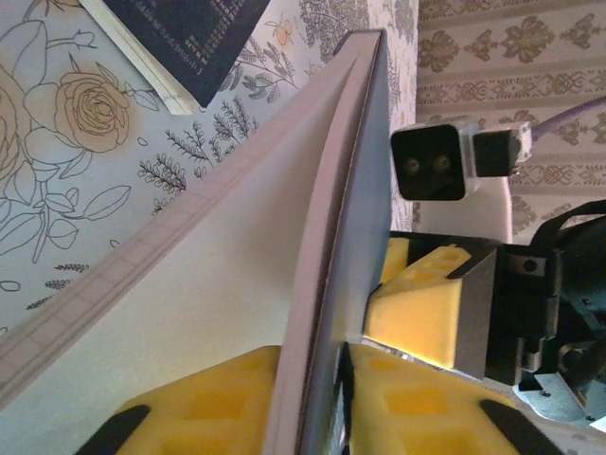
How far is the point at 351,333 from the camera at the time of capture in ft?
0.353

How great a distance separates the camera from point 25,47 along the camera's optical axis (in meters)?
0.105

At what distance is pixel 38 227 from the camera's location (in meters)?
0.111

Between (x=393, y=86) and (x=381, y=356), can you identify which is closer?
(x=381, y=356)

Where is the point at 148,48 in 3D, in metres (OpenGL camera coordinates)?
(-0.055, 0.062, -0.126)

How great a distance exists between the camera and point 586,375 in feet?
0.769

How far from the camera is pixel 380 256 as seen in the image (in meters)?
0.154

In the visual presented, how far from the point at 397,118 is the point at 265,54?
325 mm

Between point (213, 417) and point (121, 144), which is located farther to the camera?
point (121, 144)

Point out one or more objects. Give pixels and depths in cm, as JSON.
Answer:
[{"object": "book", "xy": [331, 237], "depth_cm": 7.7}]

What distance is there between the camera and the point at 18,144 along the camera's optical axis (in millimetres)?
105

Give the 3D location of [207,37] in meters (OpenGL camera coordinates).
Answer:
(-0.040, 0.077, -0.148)

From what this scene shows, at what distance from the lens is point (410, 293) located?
14.0 cm

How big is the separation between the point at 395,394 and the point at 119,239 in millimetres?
113

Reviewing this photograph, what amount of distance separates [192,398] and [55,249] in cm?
7.9

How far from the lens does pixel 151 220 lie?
0.148 m

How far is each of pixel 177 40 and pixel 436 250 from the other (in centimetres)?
14.2

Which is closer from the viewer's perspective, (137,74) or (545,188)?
(137,74)
